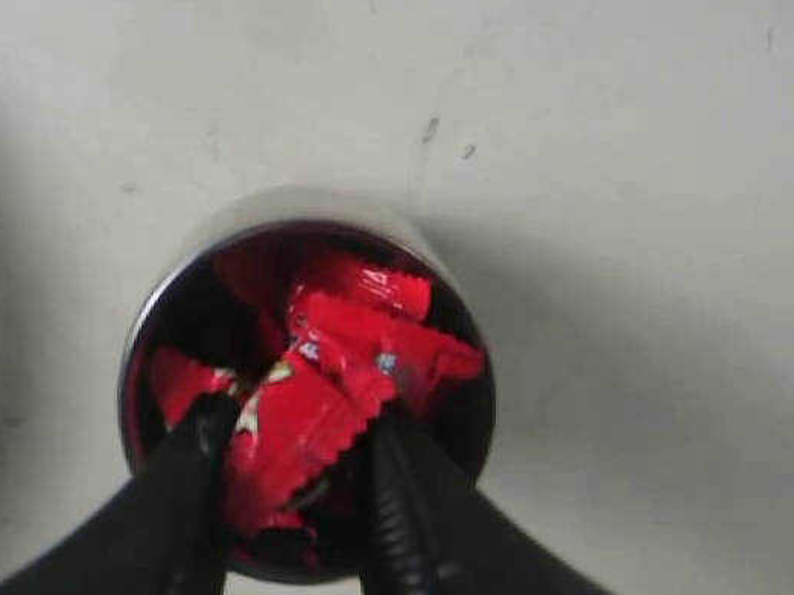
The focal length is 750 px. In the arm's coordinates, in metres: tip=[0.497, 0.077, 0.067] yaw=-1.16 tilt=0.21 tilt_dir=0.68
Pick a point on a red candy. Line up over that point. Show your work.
Red candy: pixel (311, 442)
Where the gripper would land: (302, 446)
Offset right in the picture: about 0.001 m
Offset up in the picture: about 0.008 m
Picture right, in the arm's axes = (cos(yaw), sin(yaw)) = (cos(-1.16), sin(-1.16)) = (0.399, -0.917)
Picture up, in the arm's axes = (-sin(yaw), cos(yaw)) = (0.917, 0.399)
Move = offset right * picture right + offset up * picture up = 0.001 * (0.399, -0.917) + 0.008 * (0.917, 0.399) = (0.008, 0.002) m
New position = tip + move = (0.497, 0.077) + (0.008, 0.002) = (0.505, 0.079) m
Distance to move = sqrt(0.008^2 + 0.002^2) = 0.008 m
Lined up already (within 0.02 m)? 0.008 < 0.02, so yes
